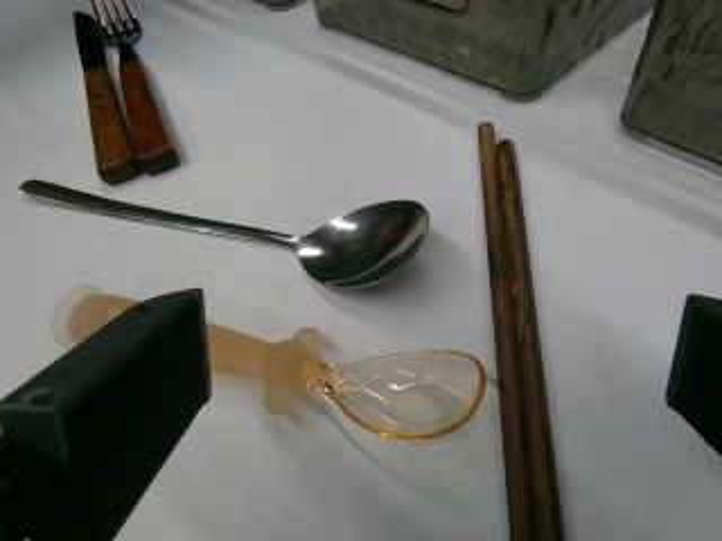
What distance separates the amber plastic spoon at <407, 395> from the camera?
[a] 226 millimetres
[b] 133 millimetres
b
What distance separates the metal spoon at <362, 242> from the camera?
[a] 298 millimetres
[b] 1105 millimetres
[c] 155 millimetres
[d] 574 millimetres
c
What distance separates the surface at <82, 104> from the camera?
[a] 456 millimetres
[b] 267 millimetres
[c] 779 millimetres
b
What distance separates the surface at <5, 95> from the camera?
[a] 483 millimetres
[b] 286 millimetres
b
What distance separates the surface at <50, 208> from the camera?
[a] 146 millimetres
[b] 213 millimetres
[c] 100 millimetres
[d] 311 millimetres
b
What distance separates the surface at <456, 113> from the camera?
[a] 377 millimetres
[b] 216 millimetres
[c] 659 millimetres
b
